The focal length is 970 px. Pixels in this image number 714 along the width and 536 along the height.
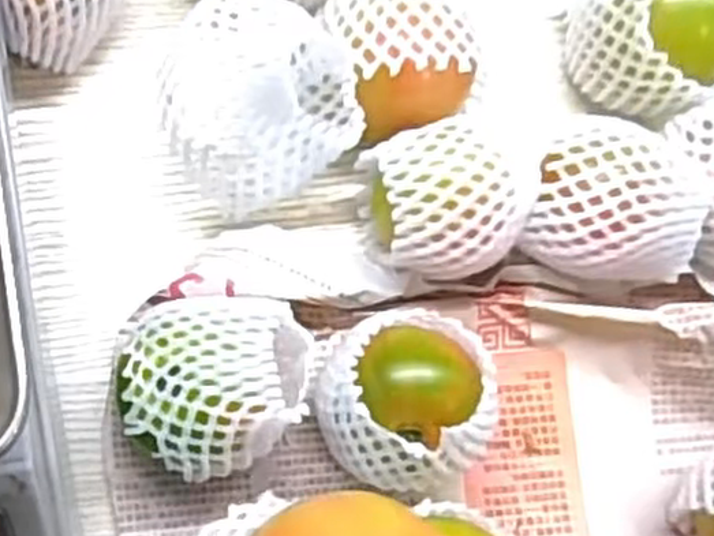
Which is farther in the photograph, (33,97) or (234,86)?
(33,97)

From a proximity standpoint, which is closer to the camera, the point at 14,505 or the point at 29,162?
the point at 14,505

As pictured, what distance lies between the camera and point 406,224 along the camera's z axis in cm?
34.9

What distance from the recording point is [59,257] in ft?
1.229

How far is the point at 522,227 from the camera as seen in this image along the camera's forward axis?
0.375 metres

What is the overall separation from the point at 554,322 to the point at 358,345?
94 millimetres

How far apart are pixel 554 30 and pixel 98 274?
8.38 inches

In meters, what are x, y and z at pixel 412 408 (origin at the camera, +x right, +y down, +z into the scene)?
(0.018, 0.049, 0.335)

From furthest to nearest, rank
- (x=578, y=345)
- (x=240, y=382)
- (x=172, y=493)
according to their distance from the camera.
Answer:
(x=578, y=345) > (x=172, y=493) > (x=240, y=382)

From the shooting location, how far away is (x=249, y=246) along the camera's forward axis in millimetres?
366

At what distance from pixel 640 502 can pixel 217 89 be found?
0.228 m

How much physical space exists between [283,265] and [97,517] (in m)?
0.119

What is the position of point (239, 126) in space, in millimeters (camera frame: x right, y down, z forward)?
(-42, -49, 344)

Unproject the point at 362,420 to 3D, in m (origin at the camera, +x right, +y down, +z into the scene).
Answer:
(0.001, 0.052, 0.327)

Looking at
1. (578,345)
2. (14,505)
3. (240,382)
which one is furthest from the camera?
(578,345)

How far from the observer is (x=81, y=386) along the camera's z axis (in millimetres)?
366

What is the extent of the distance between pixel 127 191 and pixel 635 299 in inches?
8.26

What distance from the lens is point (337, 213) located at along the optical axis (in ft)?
1.310

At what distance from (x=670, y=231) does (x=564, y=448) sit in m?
0.092

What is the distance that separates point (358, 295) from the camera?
0.370 meters

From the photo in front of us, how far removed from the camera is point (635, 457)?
398 millimetres

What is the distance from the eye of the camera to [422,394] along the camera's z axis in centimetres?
33.6

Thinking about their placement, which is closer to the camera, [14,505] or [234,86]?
[14,505]
